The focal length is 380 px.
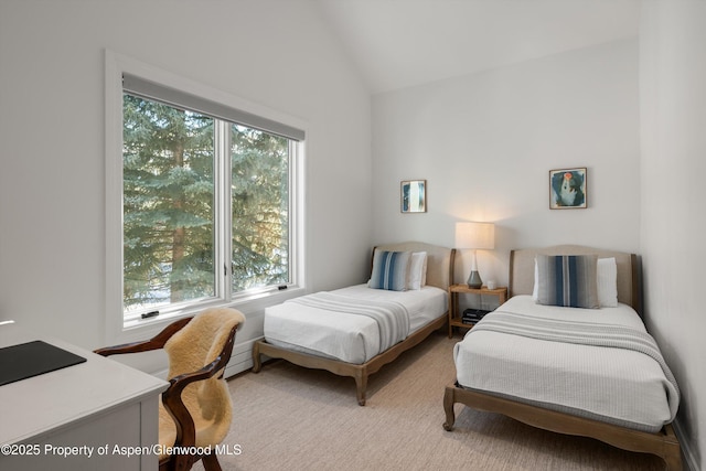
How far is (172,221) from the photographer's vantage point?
9.07 ft

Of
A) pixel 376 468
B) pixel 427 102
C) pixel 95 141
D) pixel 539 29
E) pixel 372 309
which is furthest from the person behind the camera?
pixel 427 102

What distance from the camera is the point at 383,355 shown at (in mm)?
2805

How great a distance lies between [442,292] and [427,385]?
4.39 ft

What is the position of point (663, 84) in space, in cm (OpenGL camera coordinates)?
(198, 96, -241)

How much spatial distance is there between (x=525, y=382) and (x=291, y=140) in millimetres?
2900

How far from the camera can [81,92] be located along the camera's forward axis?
2.18m

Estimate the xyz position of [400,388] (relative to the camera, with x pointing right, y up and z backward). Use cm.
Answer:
(36, -115, -283)

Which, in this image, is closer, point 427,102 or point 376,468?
point 376,468

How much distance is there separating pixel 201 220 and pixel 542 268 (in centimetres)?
291

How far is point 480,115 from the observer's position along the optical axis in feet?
13.6

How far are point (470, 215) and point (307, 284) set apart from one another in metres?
1.95

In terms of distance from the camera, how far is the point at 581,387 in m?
1.86

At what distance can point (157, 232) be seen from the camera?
2664mm

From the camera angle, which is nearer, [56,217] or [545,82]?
[56,217]

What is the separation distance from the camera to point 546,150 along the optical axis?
150 inches

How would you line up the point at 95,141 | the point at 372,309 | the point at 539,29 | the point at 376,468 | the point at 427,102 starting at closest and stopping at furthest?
1. the point at 376,468
2. the point at 95,141
3. the point at 372,309
4. the point at 539,29
5. the point at 427,102

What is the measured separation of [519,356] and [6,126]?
114 inches

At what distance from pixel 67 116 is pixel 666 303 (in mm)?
3748

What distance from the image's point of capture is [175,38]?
2646 millimetres

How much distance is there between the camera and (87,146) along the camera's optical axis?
221 centimetres

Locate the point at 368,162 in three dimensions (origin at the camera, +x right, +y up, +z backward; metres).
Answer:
(0.21, 0.94, -4.87)

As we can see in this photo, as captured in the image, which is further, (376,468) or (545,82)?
(545,82)
